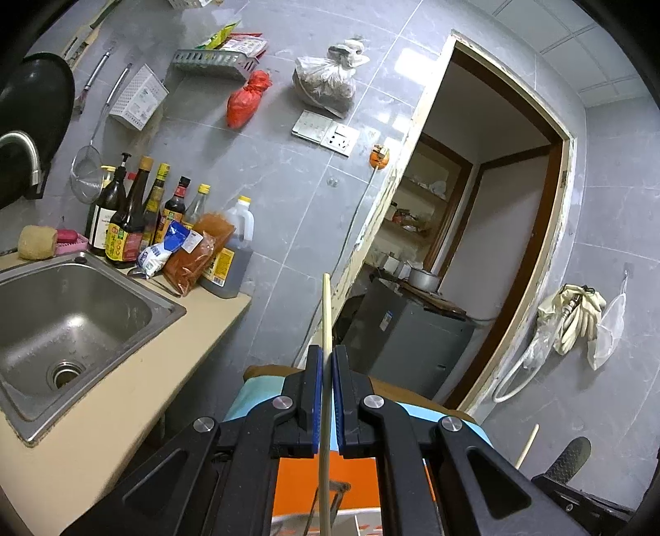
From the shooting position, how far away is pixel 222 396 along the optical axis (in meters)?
0.768

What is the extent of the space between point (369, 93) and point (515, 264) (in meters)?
1.088

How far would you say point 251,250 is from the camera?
60.9 cm

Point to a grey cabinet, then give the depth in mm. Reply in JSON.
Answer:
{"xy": [404, 342], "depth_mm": 1137}

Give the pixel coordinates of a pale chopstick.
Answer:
(326,313)

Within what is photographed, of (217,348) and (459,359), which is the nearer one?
(217,348)

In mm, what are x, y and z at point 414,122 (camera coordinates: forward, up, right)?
(595, 479, 258)

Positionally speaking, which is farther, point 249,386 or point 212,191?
point 212,191

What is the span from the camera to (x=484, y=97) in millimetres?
1088

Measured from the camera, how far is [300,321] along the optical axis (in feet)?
2.364

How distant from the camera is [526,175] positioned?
1.067 meters

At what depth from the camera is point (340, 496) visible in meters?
0.211

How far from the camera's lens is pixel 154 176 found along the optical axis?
580mm

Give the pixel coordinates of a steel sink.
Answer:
(62, 322)

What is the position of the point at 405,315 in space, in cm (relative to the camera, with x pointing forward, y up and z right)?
(110.2, -12.9, 35.9)

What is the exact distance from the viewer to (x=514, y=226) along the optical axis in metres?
1.140

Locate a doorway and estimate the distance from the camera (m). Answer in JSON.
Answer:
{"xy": [474, 247], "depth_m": 1.510}

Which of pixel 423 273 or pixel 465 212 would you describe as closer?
pixel 423 273

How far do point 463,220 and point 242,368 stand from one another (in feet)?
5.981

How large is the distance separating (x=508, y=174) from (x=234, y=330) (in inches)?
72.53

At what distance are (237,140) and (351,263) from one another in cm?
47.5
